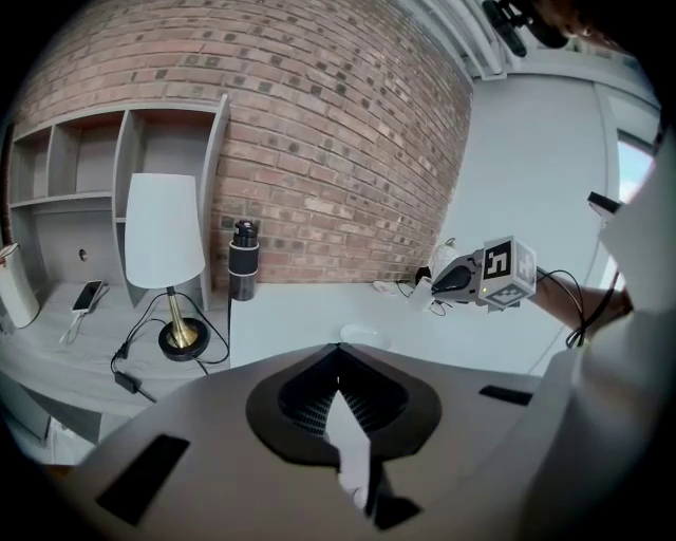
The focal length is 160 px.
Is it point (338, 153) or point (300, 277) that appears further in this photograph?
point (300, 277)

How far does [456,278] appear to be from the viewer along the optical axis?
284mm

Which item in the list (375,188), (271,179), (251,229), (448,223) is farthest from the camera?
(448,223)

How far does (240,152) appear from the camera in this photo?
0.386 m

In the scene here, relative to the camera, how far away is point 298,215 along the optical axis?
570 mm

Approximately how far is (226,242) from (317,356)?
55.9 centimetres

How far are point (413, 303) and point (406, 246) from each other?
2.311ft

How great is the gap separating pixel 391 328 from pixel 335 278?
0.356m

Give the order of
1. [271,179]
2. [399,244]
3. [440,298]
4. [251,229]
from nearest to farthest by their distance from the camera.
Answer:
1. [440,298]
2. [251,229]
3. [271,179]
4. [399,244]

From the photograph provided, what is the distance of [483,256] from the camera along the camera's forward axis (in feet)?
0.667

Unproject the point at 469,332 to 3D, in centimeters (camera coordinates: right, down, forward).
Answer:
(71.4, 34.8, 67.5)

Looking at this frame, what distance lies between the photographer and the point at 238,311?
0.435 metres

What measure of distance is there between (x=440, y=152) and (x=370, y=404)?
1.238 meters

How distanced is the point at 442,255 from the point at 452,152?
0.797 meters

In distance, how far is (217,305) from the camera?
0.446 metres

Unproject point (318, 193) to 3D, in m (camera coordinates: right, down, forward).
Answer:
(-0.067, -0.279, 0.569)

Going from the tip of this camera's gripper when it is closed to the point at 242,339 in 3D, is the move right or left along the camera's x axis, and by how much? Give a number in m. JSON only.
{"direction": "left", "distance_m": 0.246}

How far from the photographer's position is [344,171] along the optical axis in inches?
22.62

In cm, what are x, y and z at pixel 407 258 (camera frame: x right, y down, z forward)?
(47.9, -6.2, 102.6)

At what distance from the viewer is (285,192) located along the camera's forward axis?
512 millimetres

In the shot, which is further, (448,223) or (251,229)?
(448,223)

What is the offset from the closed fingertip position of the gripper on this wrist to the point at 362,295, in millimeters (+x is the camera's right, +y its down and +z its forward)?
(122, 83, 656)

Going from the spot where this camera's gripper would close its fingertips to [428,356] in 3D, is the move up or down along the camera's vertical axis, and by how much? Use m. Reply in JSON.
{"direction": "down", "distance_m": 0.254}

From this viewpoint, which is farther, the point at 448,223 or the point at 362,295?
the point at 448,223

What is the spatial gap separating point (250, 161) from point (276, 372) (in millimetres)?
572

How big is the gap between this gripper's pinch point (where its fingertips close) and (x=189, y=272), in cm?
28.6

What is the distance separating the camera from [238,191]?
1.438ft
